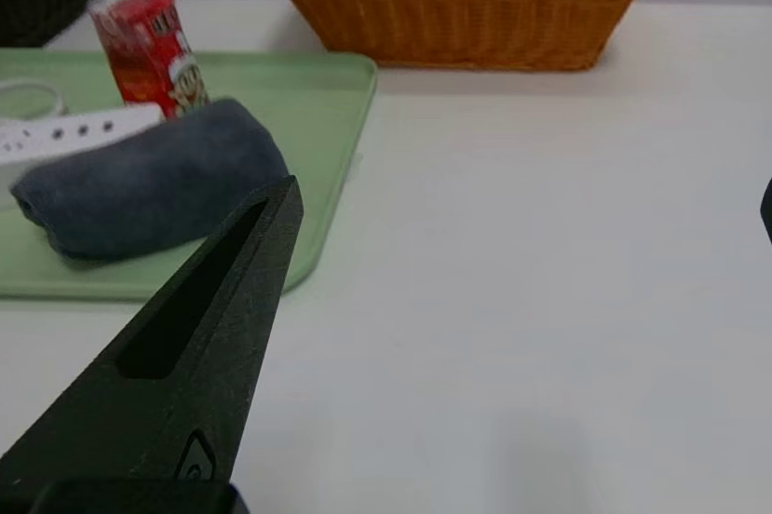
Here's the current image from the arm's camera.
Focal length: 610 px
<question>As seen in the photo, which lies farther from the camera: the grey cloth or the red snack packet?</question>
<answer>For the grey cloth versus the red snack packet, the deeper object is the red snack packet.</answer>
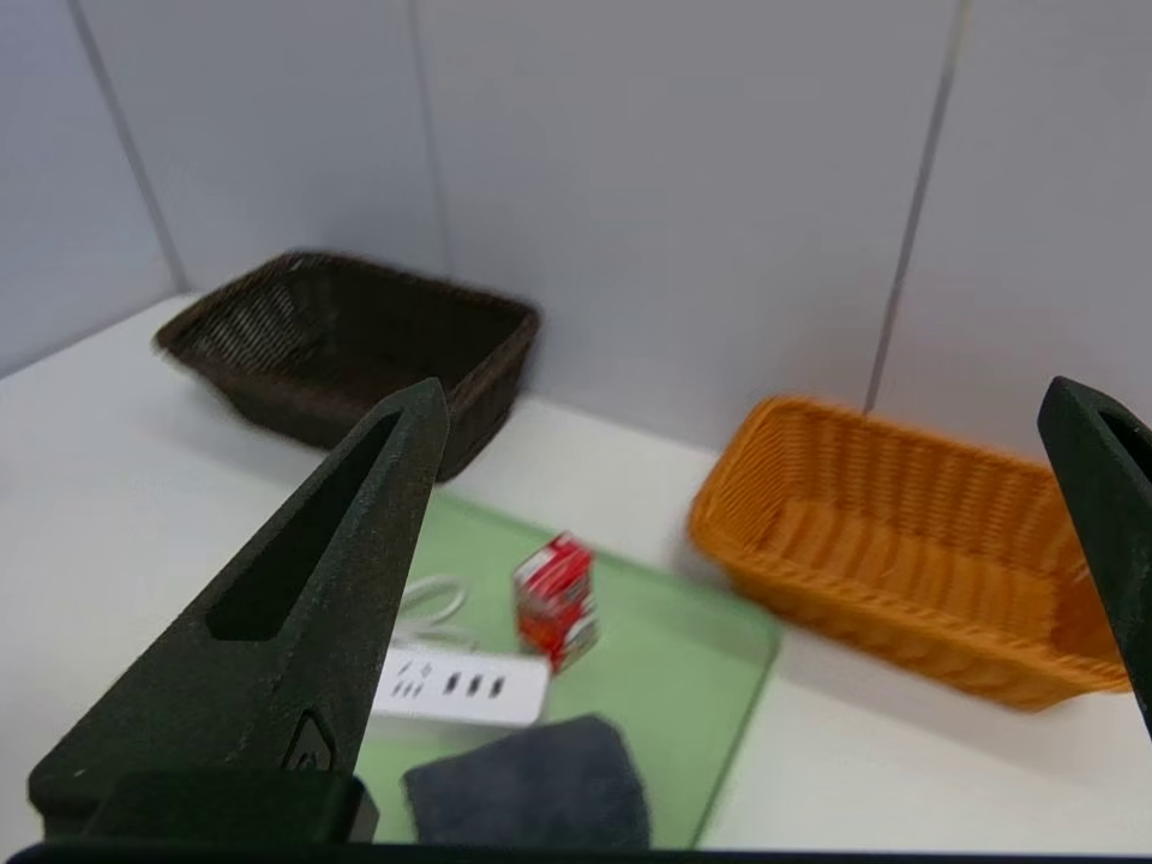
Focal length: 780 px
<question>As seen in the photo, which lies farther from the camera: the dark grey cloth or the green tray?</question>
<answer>For the dark grey cloth versus the green tray, the deeper object is the green tray.</answer>
